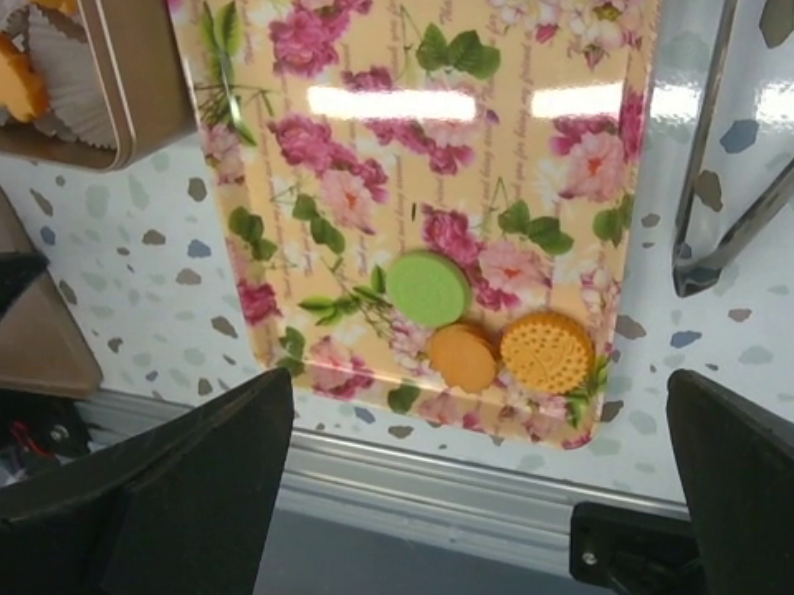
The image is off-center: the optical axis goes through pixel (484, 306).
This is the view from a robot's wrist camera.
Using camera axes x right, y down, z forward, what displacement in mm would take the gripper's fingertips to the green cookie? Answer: (-27, -25, 188)
